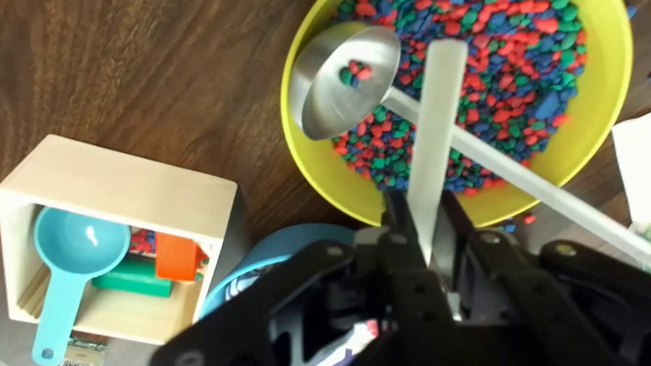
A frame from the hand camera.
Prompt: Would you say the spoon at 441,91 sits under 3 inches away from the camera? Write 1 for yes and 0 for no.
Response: 0

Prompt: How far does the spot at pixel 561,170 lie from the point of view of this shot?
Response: The spot at pixel 561,170 has a depth from the camera of 10.5 inches.

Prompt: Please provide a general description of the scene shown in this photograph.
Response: A black gripper extends over a dark wooden surface, in front of a yellow bowl filled with small red, green and blue pieces. A metal ladle holding a few of these pieces lies across the bowl, and a pale, flat-looking handle rises from between the gripper's jaws. To the left, an open light-coloured wooden box contains a teal scoop along with green and orange-red objects.

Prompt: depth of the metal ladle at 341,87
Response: The camera is separated from the metal ladle at 341,87 by 9.7 inches.

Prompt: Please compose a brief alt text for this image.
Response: A black gripper and a metal ladle over a yellow bowl of small multicoloured pieces, beside a wooden box with a teal scoop.

